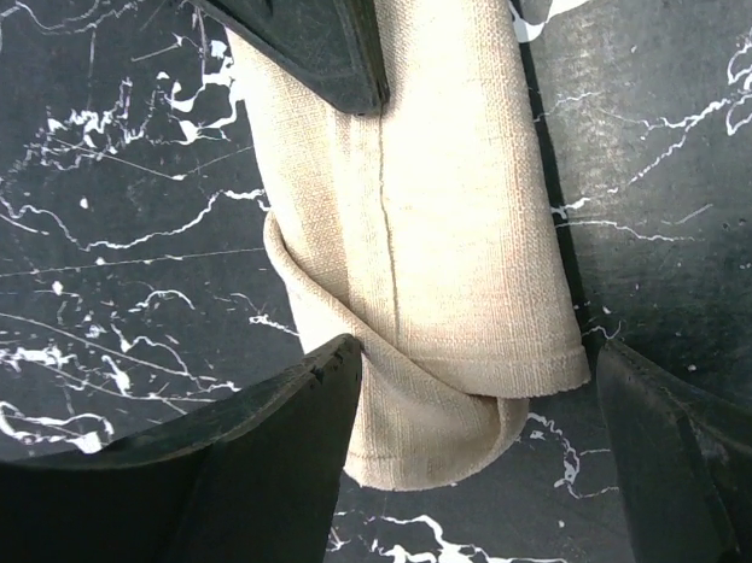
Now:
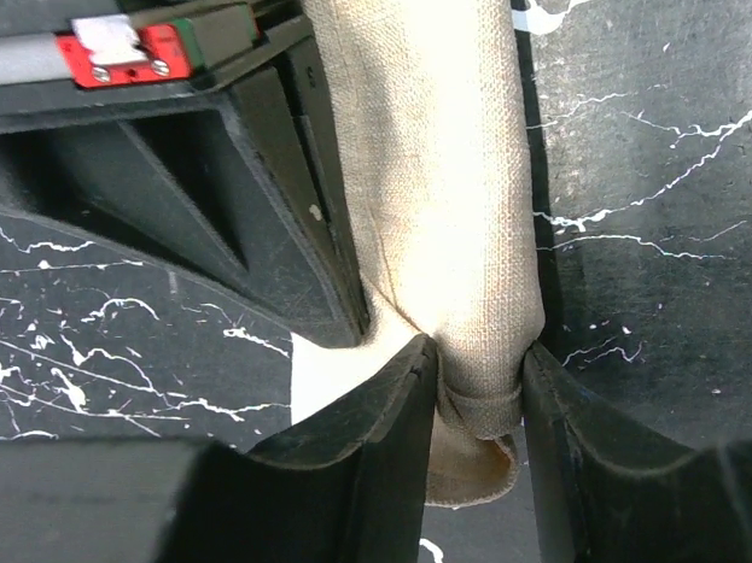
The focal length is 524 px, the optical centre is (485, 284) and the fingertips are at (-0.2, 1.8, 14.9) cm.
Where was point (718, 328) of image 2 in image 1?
[691, 306]
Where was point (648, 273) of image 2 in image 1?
[625, 255]
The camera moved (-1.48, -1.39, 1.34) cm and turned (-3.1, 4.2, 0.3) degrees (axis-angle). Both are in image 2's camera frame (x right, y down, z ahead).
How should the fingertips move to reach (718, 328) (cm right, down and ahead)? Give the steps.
Match in image 1: (691, 306)
Lens distortion: small
Without the rotation = (691, 306) rotated by (3.1, -4.2, -0.3) degrees = (648, 276)
Parallax in x = 648 - 718 = -70 px
Pixels from centre = 648 - 485 = 163 px
Depth = (focal length · move right - pixels from centre · move ahead) / parallax = (524 · (-1.48) - 163 · 1.34) / (-70) = (-775.52 - 218.42) / (-70) = -993.94 / (-70) = 14.2 cm
Right of the camera = (x - centre x) · depth / focal length = (718 - 485) · 14.2 / 524 = 6.3 cm
Down from the camera = (y - centre y) · depth / focal length = (328 - 284) · 14.2 / 524 = 1.2 cm
From the fingertips = (right, down, depth) - fingertips = (6.3, 1.2, 14.2) - (-0.2, 1.8, 14.9) = (6.5, -0.6, -0.7) cm
Between the fingers? no
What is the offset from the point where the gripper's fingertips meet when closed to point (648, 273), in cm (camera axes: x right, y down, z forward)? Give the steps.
Match in image 1: (625, 255)
Lens distortion: small
Without the rotation = (625, 255) rotated by (3.1, -4.2, -0.3) degrees = (585, 227)
Parallax in x = 585 - 648 = -63 px
Pixels from centre = 585 - 485 = 100 px
Depth = (focal length · move right - pixels from centre · move ahead) / parallax = (524 · (-1.48) - 100 · 1.34) / (-63) = (-775.52 - 134) / (-63) = -909.52 / (-63) = 14.4 cm
Right of the camera = (x - centre x) · depth / focal length = (648 - 485) · 14.4 / 524 = 4.5 cm
Down from the camera = (y - centre y) · depth / focal length = (273 - 284) · 14.4 / 524 = -0.3 cm
From the fingertips = (right, down, depth) - fingertips = (4.5, -0.3, 14.4) - (-0.2, 1.8, 14.9) = (4.7, -2.1, -0.5) cm
Between the fingers? maybe
